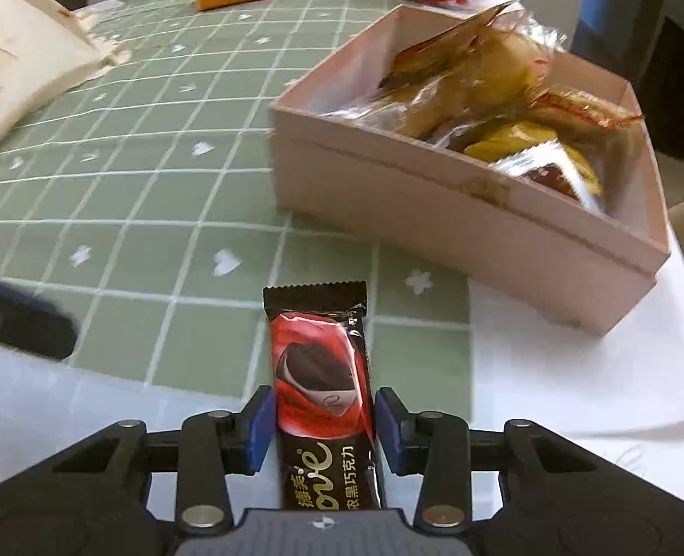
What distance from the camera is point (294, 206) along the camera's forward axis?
22.2 centimetres

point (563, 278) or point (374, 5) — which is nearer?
point (563, 278)

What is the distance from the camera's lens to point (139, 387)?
0.17m

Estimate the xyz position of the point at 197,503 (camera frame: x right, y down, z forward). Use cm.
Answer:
(-2.4, 3.7, 5.6)

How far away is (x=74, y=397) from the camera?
16.0 centimetres

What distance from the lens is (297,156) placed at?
0.632ft

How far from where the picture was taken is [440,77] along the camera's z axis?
0.719 ft

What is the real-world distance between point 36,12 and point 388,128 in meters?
0.43

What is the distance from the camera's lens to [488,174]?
0.16m

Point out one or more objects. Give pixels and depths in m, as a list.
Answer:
- pink box (455,203): 0.176 m

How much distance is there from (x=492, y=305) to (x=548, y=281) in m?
0.03

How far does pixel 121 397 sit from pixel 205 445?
0.11 m

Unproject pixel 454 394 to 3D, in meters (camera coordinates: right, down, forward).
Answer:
(0.049, 0.049, 0.165)

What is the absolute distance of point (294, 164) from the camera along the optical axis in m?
0.20

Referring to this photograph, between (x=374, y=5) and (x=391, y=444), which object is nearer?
(x=391, y=444)

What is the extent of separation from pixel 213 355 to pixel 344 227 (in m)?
0.10

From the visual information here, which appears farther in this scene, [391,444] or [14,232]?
[14,232]

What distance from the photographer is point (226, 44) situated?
0.37m
